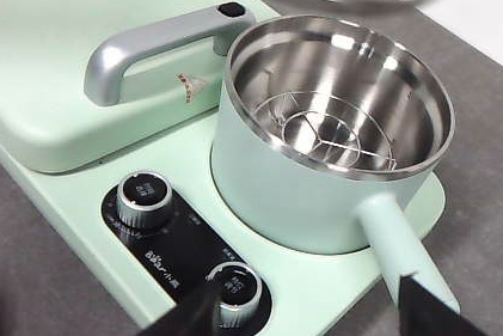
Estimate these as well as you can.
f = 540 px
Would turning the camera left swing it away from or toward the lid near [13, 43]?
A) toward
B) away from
A) toward
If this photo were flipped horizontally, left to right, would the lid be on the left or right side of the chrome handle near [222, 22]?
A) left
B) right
B) right
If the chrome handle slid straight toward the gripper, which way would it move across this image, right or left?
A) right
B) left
A) right
